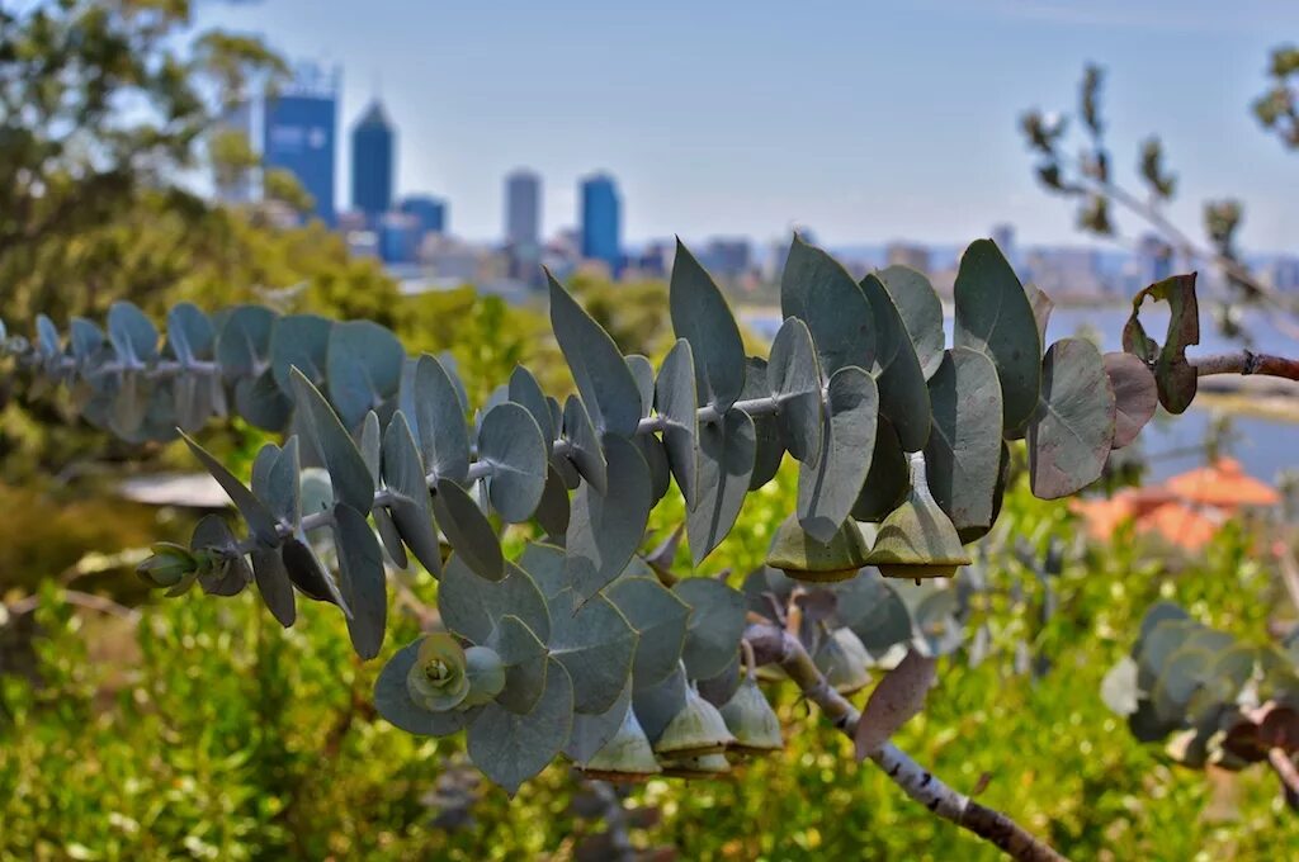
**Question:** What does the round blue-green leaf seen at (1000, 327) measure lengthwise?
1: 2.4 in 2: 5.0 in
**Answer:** 1

